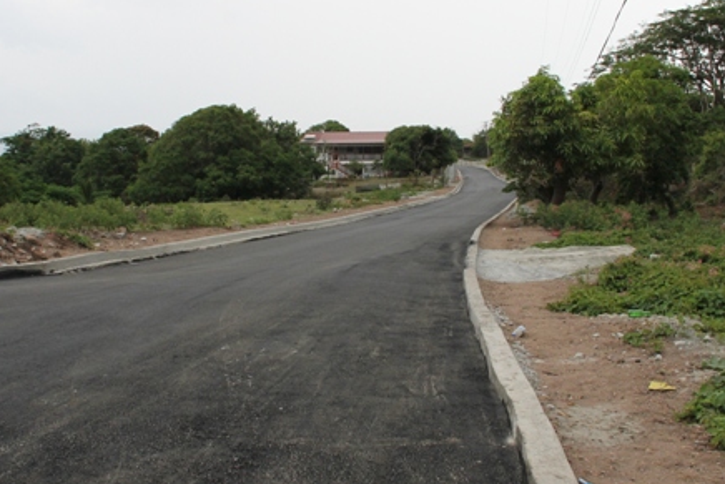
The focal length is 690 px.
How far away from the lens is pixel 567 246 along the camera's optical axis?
15.4 m

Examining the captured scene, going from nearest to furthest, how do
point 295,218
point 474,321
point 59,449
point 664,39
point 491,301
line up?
point 59,449, point 474,321, point 491,301, point 295,218, point 664,39

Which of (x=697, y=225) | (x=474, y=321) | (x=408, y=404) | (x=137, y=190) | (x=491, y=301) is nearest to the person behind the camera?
(x=408, y=404)

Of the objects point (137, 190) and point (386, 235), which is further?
point (137, 190)

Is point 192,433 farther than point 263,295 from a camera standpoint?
No

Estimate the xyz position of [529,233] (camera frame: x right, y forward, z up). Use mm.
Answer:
(4802, 20115, 247)

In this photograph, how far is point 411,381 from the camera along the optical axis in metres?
5.06

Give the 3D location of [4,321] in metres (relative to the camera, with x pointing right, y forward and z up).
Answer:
(-3.48, 6.49, -0.78)

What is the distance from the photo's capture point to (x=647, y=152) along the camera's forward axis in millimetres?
21857

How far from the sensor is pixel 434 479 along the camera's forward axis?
341cm

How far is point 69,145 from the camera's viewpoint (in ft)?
221

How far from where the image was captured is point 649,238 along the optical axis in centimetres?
1529

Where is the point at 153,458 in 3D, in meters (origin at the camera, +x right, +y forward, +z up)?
(-1.06, 3.43, -1.09)

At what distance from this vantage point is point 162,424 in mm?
3878

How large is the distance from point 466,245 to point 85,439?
1490 cm

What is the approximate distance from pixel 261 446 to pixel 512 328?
420cm

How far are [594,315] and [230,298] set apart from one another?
414cm

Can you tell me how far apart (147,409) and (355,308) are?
13.0ft

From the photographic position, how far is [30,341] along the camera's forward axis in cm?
570

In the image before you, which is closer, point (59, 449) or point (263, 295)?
point (59, 449)

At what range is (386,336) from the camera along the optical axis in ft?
21.4

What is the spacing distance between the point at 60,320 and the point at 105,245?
342 inches

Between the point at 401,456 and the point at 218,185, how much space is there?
49862 millimetres
